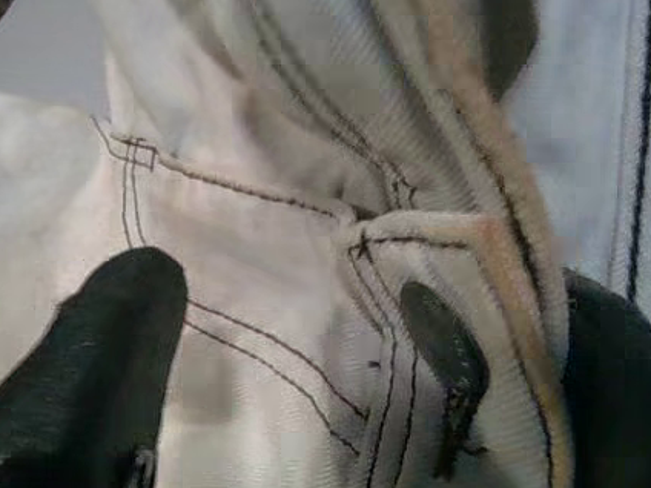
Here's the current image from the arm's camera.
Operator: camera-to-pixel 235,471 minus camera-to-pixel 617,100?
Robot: 1.2 inches
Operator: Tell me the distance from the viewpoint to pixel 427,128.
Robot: 2.8 inches
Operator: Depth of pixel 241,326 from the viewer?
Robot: 5.2 inches
